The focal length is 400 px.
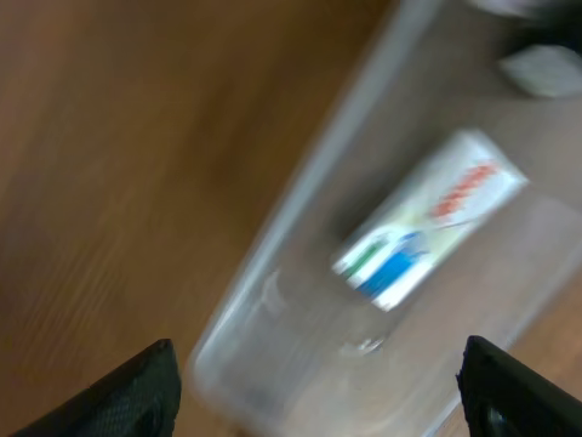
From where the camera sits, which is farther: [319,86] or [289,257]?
[289,257]

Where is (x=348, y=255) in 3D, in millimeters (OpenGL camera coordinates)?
(40, -25, -267)

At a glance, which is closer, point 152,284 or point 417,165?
point 417,165

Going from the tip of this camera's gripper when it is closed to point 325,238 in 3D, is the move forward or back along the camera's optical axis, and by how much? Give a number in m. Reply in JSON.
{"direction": "forward", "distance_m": 0.188}

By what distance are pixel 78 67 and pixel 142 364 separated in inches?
10.50

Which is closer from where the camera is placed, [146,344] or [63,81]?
[63,81]

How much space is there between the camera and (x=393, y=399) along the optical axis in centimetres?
30.3

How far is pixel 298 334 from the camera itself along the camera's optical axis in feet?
0.988

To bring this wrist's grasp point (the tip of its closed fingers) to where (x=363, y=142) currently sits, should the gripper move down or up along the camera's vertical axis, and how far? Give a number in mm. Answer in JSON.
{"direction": "up", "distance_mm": 86}

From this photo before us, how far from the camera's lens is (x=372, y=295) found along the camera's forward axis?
279 millimetres

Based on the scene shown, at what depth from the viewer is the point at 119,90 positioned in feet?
0.922

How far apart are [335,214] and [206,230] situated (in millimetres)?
94

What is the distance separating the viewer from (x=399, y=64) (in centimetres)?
25.3

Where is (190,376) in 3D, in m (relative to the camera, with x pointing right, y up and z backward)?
(-0.079, -0.127, -0.321)

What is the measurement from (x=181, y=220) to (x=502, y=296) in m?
0.241

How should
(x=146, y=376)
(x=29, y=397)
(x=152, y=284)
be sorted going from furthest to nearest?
(x=29, y=397) → (x=152, y=284) → (x=146, y=376)

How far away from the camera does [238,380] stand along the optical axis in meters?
0.316

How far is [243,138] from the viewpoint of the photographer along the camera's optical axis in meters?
0.276

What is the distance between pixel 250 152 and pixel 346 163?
6.7cm

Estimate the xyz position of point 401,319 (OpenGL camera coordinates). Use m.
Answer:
(0.083, -0.076, -0.288)

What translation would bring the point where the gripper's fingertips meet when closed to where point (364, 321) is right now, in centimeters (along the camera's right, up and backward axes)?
(4.8, -4.3, -19.8)

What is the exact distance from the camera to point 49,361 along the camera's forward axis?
0.334 m

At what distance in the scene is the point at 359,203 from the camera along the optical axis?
0.275m

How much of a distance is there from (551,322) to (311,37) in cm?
26.6

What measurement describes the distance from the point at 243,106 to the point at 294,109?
3.5cm

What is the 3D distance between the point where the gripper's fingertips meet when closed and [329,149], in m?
0.194

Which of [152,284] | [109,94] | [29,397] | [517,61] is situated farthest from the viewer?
[29,397]
